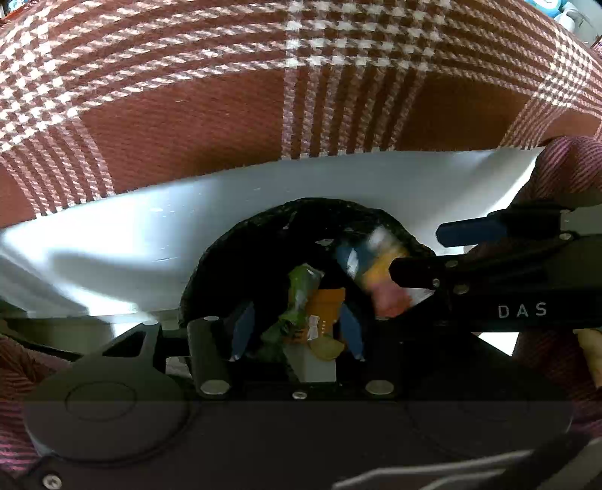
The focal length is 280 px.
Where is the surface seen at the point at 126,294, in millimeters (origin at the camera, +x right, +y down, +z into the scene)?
(-346, 115, 477)

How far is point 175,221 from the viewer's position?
0.31 metres

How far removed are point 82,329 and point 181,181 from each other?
0.63 meters

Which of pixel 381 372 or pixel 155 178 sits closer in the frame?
pixel 381 372

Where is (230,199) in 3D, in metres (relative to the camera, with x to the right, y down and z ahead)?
(-0.076, -0.041, 0.304)

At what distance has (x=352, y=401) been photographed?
0.05 m

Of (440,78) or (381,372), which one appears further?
(440,78)

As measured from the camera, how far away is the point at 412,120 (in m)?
0.17

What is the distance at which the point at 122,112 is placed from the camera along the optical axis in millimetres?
124

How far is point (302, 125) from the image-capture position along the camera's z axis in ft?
0.56

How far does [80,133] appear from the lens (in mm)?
122

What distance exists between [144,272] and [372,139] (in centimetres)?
40.1

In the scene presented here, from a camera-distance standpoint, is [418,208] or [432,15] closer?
[432,15]

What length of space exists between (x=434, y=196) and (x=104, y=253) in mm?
489

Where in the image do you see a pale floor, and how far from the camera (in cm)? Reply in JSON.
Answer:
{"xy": [149, 226], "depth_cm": 31.2}

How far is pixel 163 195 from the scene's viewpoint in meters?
0.27

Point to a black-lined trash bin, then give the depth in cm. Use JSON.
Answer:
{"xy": [262, 226], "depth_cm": 31.6}

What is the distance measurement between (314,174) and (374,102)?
0.449ft

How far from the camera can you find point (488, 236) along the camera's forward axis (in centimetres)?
16.2
